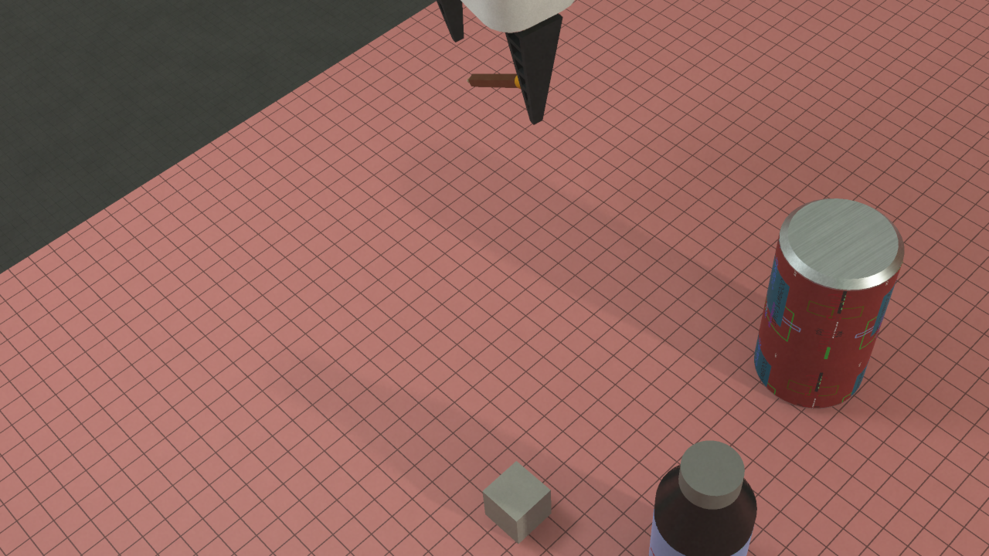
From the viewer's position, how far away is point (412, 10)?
6.869 ft

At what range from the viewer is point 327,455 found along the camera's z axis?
27.19 inches

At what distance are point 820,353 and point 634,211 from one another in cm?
20.0

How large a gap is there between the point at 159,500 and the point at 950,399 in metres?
0.477

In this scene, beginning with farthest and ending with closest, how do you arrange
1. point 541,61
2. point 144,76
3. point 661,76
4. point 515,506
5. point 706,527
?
point 144,76
point 661,76
point 515,506
point 541,61
point 706,527

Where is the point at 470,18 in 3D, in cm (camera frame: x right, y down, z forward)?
(-2.0, -21.5, 95.0)

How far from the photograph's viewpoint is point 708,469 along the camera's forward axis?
0.541m

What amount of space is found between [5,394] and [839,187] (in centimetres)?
57.7

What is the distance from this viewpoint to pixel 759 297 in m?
0.749

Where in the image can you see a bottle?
(704, 505)

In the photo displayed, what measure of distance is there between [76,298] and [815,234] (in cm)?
48.6

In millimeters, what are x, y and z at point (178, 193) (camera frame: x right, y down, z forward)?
(-232, -62, 839)

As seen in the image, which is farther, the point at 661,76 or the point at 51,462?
the point at 661,76

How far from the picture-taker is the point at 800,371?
0.665m

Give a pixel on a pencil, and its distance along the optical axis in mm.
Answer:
(494, 80), 654 mm

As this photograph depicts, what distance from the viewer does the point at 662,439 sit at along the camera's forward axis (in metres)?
0.685

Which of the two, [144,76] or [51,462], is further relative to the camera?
[144,76]

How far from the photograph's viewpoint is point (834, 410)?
69.2 cm

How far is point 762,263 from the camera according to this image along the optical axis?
767 mm
